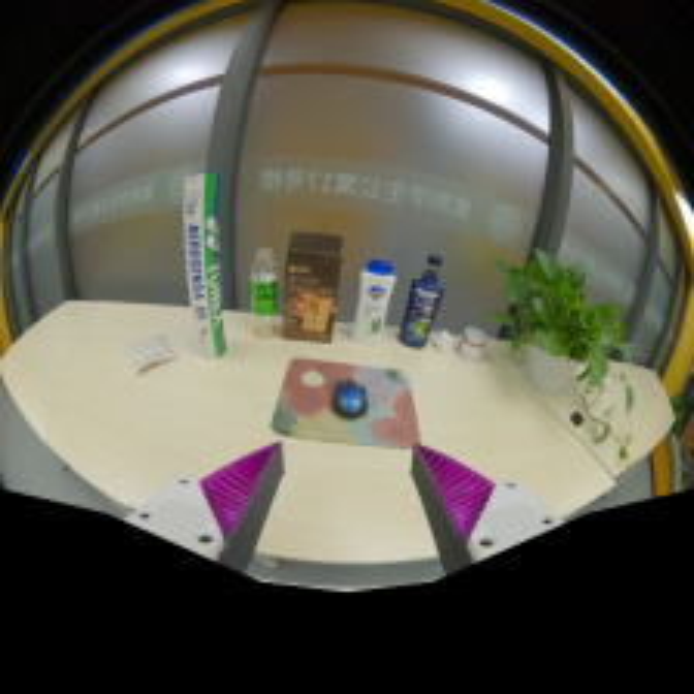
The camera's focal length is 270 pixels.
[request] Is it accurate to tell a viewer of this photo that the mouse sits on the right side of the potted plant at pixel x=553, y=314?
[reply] No
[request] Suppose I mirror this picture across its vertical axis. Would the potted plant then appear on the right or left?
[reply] Left
